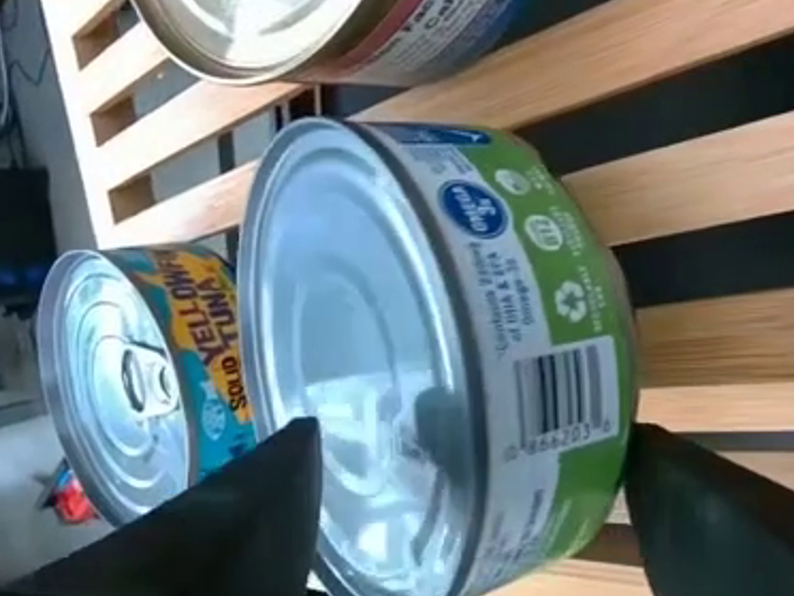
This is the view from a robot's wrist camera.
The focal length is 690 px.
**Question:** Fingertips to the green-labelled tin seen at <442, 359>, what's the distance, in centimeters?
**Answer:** 2.3

